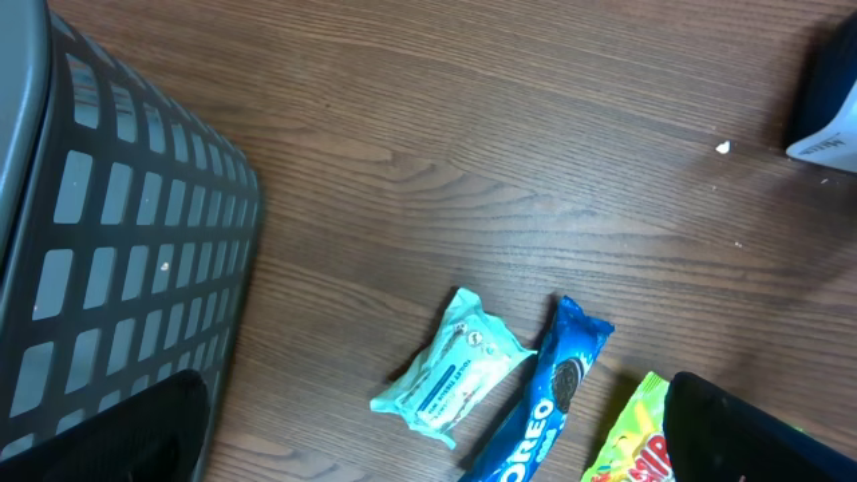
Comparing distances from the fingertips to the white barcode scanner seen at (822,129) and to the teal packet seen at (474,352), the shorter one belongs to the teal packet.
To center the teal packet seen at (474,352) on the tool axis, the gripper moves 0.036 m to the right and 0.166 m down.
